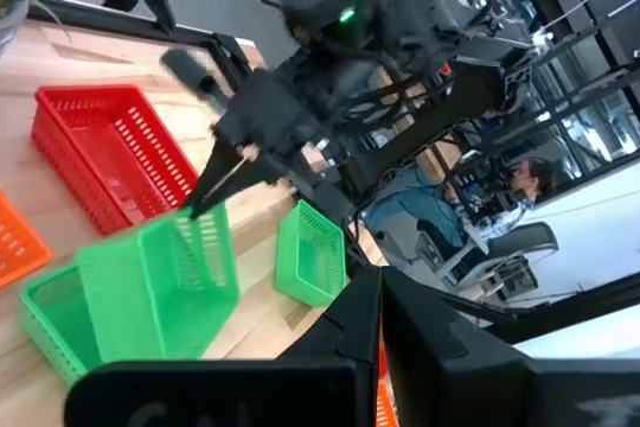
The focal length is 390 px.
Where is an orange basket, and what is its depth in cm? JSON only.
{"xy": [2, 249], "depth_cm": 29.3}
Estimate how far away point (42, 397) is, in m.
0.296
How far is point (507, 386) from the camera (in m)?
0.039
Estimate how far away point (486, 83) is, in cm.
53.1
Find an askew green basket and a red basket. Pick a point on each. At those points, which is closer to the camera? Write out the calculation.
Askew green basket: pixel (311, 271), depth: about 65.7 cm
Red basket: pixel (100, 135), depth: about 43.5 cm
Depths: 43.5 < 65.7
Closer to the camera: red basket
